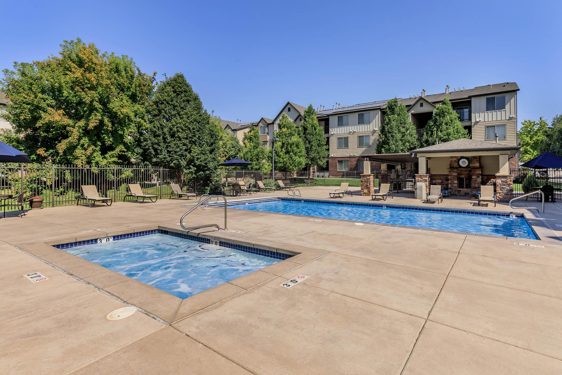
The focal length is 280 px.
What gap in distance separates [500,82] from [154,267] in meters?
38.5

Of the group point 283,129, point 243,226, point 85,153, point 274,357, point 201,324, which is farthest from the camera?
point 283,129

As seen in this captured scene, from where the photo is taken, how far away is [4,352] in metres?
2.31

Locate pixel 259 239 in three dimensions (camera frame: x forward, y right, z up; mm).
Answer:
(6344, -492, -1202)

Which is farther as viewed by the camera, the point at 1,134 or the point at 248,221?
the point at 1,134

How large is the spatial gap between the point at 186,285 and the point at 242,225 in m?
3.22

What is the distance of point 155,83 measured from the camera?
885 inches

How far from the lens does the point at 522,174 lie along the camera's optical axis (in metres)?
22.7

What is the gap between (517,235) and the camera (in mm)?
8320

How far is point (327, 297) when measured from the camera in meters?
3.40

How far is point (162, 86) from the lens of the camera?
60.2ft

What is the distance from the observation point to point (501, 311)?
3.05 meters

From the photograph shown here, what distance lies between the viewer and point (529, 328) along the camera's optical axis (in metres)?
2.71

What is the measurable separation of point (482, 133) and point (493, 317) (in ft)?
111

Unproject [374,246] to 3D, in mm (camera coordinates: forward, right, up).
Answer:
(5832, 1981, -1244)

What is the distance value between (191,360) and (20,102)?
74.0 feet

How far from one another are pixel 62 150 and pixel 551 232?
24.0m

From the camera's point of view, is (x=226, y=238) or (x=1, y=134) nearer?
(x=226, y=238)

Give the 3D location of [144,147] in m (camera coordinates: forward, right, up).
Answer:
(18.12, -8.94, 2.65)

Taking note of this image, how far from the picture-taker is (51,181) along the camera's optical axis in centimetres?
1839

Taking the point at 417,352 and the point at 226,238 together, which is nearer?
the point at 417,352

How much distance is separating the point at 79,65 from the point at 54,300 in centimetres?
2169

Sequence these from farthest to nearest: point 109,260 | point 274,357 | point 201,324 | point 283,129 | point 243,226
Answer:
point 283,129 → point 243,226 → point 109,260 → point 201,324 → point 274,357
